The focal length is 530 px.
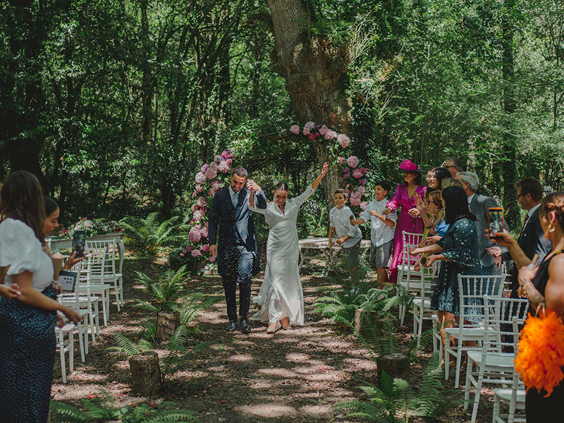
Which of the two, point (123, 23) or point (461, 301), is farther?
point (123, 23)

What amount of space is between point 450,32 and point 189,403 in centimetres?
1261

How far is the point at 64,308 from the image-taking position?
10.4 ft

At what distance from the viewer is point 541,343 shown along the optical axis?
3.02 m

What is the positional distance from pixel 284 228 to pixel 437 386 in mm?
3275

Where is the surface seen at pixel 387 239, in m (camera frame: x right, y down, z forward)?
(1.69, 0.45, 8.59)

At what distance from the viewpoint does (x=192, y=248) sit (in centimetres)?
1148

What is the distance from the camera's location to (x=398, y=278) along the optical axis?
7920 mm

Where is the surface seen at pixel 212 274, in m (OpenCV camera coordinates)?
(-1.50, 1.36, 11.52)

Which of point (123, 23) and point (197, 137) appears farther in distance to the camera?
point (197, 137)

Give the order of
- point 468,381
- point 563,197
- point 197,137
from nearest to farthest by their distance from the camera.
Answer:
point 563,197 < point 468,381 < point 197,137

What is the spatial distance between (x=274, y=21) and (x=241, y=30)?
5.01 m

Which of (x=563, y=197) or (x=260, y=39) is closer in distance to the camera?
(x=563, y=197)

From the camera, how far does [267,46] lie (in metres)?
16.4

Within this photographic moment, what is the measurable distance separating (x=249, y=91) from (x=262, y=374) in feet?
46.9

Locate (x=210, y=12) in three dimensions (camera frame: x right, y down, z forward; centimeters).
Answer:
(-212, -592, 1585)

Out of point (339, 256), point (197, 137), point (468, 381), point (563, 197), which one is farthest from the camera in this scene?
point (197, 137)

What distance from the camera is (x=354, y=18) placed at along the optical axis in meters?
13.0

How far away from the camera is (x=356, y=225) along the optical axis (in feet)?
29.8

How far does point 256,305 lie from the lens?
8831 mm

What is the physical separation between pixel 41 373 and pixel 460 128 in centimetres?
1390

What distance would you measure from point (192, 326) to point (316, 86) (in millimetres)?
5867

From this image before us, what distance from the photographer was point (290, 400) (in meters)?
5.10
